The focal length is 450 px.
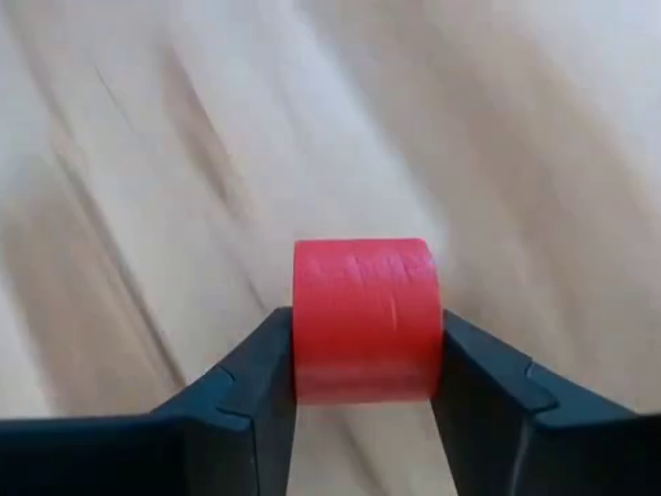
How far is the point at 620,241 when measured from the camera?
4.85 inches

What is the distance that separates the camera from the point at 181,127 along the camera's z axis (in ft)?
0.498

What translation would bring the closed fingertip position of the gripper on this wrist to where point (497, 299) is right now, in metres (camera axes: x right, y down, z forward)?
(0.038, -0.005, 0.017)

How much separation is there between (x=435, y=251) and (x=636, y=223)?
5.4 centimetres

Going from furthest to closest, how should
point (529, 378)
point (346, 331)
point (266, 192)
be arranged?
1. point (266, 192)
2. point (346, 331)
3. point (529, 378)

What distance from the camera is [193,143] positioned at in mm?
150

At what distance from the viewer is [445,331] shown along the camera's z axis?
0.298ft

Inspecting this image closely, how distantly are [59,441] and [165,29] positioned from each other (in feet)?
0.526

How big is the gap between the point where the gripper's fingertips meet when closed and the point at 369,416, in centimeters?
3.4

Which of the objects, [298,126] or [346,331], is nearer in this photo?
[346,331]

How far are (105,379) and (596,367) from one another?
14.5 cm

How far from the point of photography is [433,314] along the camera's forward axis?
9.1 cm

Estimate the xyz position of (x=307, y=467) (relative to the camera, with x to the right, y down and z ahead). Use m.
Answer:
(-0.006, 0.063, 0.127)

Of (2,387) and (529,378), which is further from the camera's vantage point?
(2,387)

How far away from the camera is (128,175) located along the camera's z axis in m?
0.152

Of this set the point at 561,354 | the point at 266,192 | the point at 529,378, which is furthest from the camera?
the point at 266,192

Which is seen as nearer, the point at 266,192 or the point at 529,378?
the point at 529,378

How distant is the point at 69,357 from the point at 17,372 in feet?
0.066

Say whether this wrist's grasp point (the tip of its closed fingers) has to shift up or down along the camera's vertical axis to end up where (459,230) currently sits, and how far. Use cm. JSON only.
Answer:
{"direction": "up", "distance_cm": 2.4}

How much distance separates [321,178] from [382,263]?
5.4 centimetres

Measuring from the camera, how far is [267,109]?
14.8cm

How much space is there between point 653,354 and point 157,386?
0.141 metres

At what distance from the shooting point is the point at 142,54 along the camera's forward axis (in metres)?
0.160

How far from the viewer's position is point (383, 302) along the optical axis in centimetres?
9.0

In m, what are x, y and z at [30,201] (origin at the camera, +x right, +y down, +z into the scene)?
(-0.107, -0.016, 0.157)

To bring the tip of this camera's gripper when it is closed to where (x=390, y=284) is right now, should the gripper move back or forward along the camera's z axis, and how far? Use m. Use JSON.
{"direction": "back", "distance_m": 0.017}

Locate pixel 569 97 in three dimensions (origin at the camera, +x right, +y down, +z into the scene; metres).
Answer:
(0.070, -0.044, 0.132)
